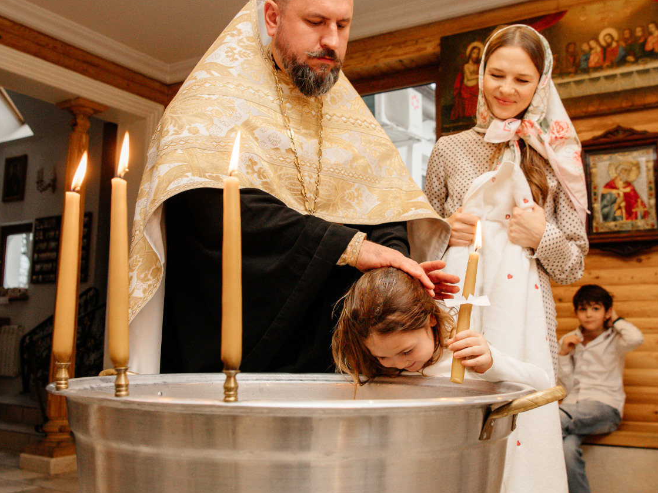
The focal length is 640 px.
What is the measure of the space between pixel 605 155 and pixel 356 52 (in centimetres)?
236

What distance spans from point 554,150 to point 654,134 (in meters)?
2.49

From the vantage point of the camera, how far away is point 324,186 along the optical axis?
1.63m

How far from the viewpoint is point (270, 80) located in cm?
166

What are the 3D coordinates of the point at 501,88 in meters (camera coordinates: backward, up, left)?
(-2.02, 0.51, -0.56)

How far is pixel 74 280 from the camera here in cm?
75

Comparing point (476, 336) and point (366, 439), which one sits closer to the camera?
point (366, 439)

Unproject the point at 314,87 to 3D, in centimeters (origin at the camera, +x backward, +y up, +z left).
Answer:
(-163, 41, 4)

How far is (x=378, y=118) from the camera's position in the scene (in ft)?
18.7

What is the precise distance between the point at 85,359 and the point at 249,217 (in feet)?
19.7

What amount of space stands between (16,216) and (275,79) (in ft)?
29.6

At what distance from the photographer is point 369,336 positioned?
1.31 m

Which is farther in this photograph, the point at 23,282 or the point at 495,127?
the point at 23,282

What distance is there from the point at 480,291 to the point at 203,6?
4215 millimetres

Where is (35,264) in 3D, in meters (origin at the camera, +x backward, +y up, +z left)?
(-8.83, -0.23, 3.88)

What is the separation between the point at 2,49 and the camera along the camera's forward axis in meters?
5.20

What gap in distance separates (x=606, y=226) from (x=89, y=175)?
632 centimetres

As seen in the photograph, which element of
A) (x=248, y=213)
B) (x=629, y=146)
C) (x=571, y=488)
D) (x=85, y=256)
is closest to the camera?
(x=248, y=213)

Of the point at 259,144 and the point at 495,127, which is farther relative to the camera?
the point at 495,127

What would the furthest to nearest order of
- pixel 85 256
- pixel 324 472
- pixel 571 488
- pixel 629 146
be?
pixel 85 256
pixel 629 146
pixel 571 488
pixel 324 472

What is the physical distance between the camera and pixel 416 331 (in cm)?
136

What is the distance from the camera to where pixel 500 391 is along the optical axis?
102 centimetres

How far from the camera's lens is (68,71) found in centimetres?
564
